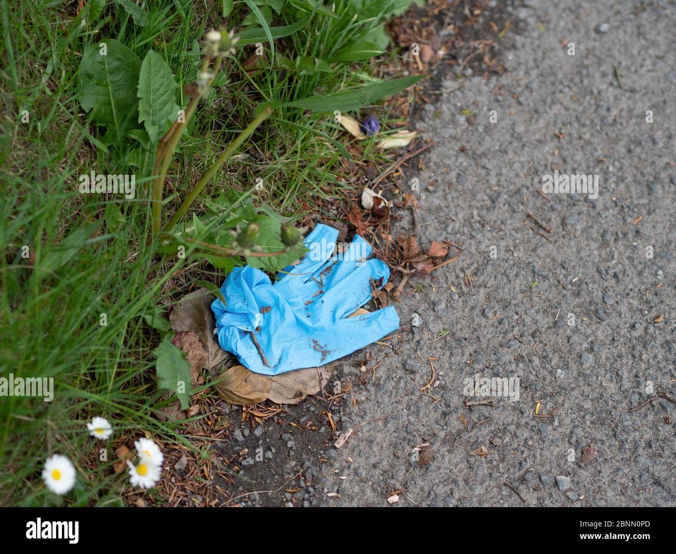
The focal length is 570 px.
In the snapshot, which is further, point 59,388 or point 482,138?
point 482,138

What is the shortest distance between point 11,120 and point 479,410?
80.2 inches

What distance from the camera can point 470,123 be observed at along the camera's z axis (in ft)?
10.1

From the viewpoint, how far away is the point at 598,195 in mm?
2893

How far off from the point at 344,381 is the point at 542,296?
3.26 ft

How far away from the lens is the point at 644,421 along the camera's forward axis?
7.57ft

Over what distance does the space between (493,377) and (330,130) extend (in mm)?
1444

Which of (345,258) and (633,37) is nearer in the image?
(345,258)

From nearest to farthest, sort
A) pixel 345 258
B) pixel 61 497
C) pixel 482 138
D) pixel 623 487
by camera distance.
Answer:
pixel 61 497, pixel 623 487, pixel 345 258, pixel 482 138

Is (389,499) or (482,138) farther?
(482,138)

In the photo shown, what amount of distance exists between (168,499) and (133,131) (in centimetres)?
136

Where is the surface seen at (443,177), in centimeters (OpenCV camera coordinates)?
(53, -51, 289)

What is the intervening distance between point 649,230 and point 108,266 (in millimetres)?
2480

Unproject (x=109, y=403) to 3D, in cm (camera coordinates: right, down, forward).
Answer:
(-76, 42, 189)

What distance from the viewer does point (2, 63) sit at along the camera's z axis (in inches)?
81.0

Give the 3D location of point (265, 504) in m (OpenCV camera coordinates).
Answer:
(-0.26, 0.81, 2.04)

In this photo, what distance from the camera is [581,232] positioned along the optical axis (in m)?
2.77

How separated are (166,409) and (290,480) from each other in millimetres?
528

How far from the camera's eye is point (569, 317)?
8.30 feet

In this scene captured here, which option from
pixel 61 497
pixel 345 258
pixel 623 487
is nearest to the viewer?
pixel 61 497

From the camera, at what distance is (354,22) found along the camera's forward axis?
9.07 feet

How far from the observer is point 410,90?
3.15 metres

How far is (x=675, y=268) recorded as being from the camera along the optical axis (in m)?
2.70
